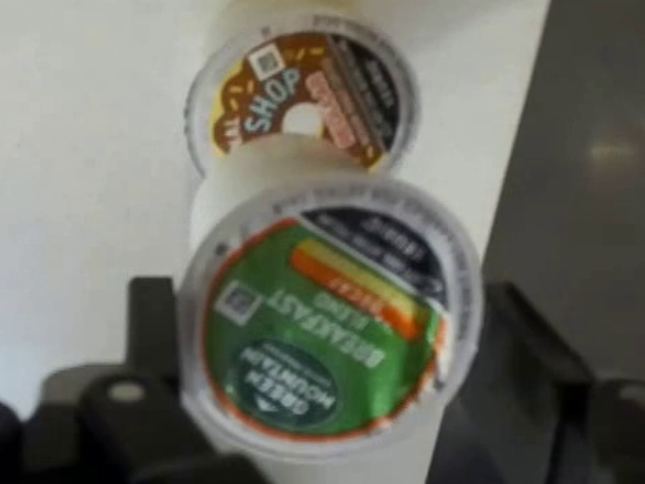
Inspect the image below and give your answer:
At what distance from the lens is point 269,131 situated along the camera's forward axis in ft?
0.682

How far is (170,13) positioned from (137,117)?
0.028 metres

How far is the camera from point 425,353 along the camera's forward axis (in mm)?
166

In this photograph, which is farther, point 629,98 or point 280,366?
point 629,98

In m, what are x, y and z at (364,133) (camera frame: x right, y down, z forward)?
(0.008, -0.023, 0.216)

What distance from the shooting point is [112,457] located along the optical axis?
109 mm

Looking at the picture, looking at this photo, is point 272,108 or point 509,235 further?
point 509,235

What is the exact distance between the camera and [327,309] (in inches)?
6.32

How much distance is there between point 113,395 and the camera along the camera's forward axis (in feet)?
0.398

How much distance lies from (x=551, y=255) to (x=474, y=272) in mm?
340

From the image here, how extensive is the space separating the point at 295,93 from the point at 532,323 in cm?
7.6

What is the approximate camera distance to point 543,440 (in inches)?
5.63

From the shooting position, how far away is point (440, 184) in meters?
0.279

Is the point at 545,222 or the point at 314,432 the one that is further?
the point at 545,222

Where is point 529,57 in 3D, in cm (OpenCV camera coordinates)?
(5.0, -4.6, 26.7)

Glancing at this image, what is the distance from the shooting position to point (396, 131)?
8.61 inches

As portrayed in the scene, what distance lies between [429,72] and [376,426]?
0.398 feet

